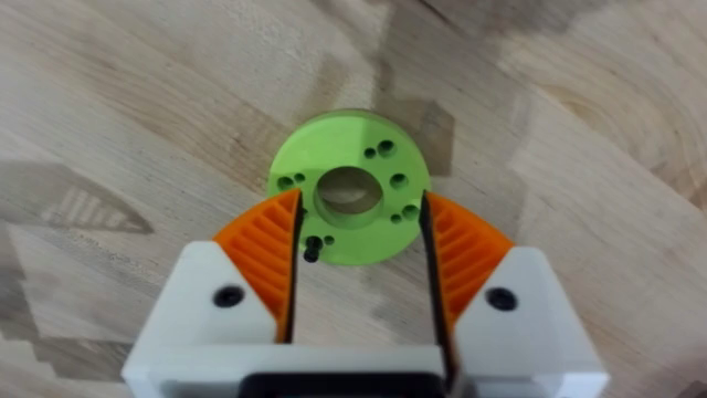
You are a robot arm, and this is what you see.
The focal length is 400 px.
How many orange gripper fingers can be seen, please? Two orange fingers.
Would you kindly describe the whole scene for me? A gripper with white mounts and ribbed orange fingers is positioned over a light wooden surface. Between and just beyond its fingertips is a bright green disc with a large central hole and several smaller holes around it. Shadows fall across the wood on several sides.
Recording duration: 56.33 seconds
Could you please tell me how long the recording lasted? The recording lasted 56.33 seconds.
Estimate the true distance between the small black screw seen at column 313, row 249 and the spot at column 338, row 283. Give it in mm. Leave out the unit. 50
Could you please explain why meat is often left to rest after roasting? Resting helps the meat hold on to its juices, so it stays moist when it is carved.
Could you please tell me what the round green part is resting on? The round green part is resting on a light wooden surface.
